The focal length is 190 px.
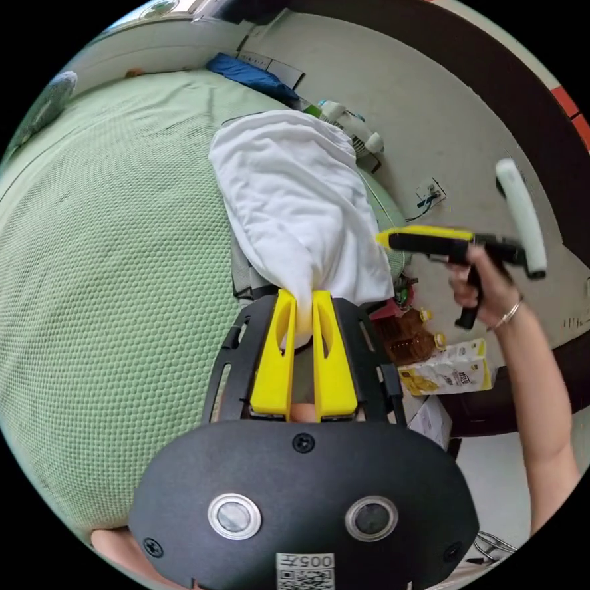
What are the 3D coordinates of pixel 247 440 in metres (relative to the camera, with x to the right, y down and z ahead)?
(-0.015, 0.044, 0.045)

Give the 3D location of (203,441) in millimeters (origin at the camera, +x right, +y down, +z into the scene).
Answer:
(-30, 45, 44)

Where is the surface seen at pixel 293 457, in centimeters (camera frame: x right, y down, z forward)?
(-0.1, 4.6, 4.1)

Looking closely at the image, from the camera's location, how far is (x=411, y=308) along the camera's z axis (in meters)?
0.77

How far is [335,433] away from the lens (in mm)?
46

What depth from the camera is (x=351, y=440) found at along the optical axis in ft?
0.14

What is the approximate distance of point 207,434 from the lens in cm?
4.6

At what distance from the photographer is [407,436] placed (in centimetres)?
4.2

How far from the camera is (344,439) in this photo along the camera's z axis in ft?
0.15

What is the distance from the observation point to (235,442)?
44 mm

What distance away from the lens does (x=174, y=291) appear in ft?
0.53

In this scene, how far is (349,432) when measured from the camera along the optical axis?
0.05 m
